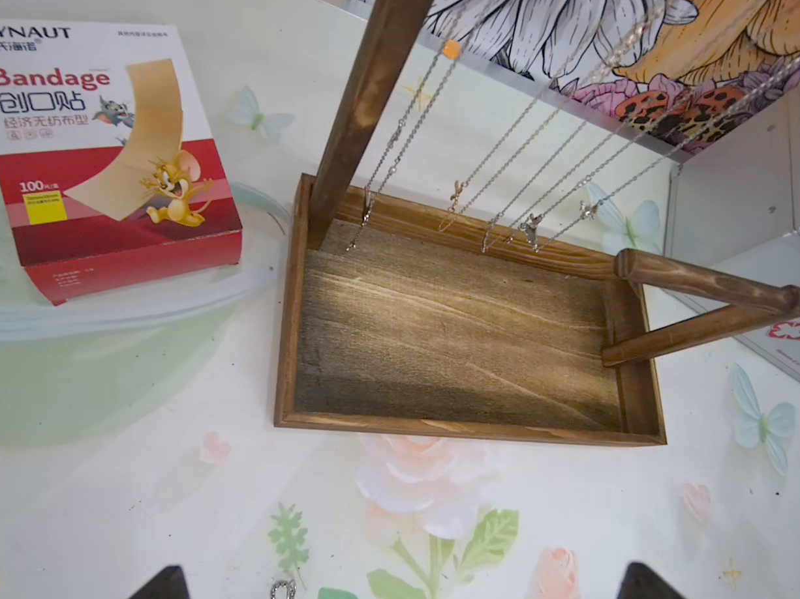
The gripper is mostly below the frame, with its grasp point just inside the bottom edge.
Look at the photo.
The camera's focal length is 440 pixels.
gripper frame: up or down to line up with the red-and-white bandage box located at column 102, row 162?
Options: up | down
up
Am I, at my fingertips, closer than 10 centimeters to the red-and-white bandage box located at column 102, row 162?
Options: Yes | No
No
